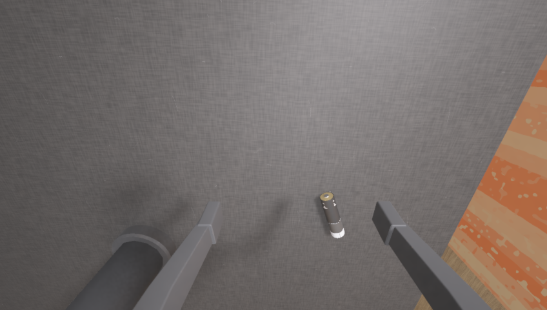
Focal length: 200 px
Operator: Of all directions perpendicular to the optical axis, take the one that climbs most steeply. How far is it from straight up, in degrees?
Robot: 66°
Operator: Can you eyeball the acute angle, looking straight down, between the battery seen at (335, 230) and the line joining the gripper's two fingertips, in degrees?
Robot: 72°
